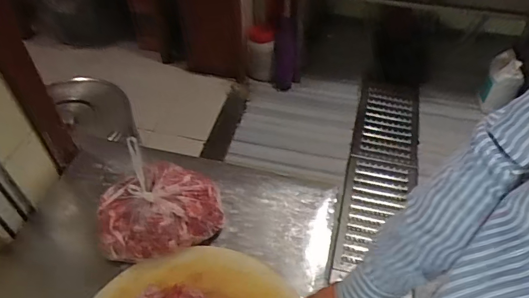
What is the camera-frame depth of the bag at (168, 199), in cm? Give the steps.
Edge pixels: (97, 213), (224, 213)
Real span parallel to the image plane ≈ 22.8 cm
Apparent span = 224 - 97 = 127 px
Focal length ≈ 420 px
Depth = focal length * real span / apparent span = 420 * 22.8 / 127 = 75.4 cm
